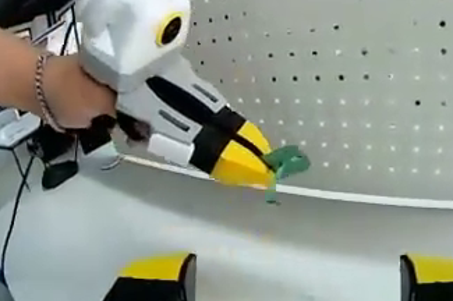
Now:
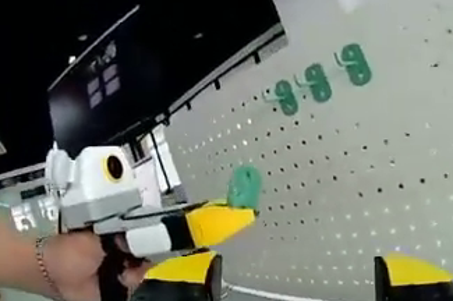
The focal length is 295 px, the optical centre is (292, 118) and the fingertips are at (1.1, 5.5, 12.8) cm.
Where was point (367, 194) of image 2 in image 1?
[259, 59]
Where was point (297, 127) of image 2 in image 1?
out of view
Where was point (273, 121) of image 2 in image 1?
out of view
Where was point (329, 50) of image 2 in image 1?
out of view
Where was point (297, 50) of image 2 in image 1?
out of view
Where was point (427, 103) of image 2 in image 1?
out of view
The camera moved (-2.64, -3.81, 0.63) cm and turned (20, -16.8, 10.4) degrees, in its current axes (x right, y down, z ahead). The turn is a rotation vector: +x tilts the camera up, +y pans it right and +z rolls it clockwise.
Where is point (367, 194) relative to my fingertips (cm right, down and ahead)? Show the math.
Same point in image 1: (259, 59)
Lens distortion: too large to triangulate
Depth ~ 32.1 cm
Right of the camera ~ 8.5 cm
Down from the camera ~ 8.6 cm
From the fingertips = (right, down, depth) - fingertips = (8.5, 8.6, 32.1) - (1.1, 5.5, 12.8) = (7.4, 3.1, 19.3) cm
Would closing now pinch that exact spot? no
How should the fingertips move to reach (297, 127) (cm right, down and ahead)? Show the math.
Same point in image 1: out of view, so can't triangulate
Depth ~ 36.4 cm
Right of the camera = (x - centre x) * depth / focal length = (297 - 292) * 36.4 / 295 = 0.6 cm
Down from the camera = (y - centre y) * depth / focal length = (127 - 118) * 36.4 / 295 = 1.1 cm
From the fingertips = (right, down, depth) - fingertips = (0.6, 1.1, 36.4) - (1.1, 5.5, 12.8) = (-0.5, -4.4, 23.6) cm
Would closing now pinch that exact spot? no
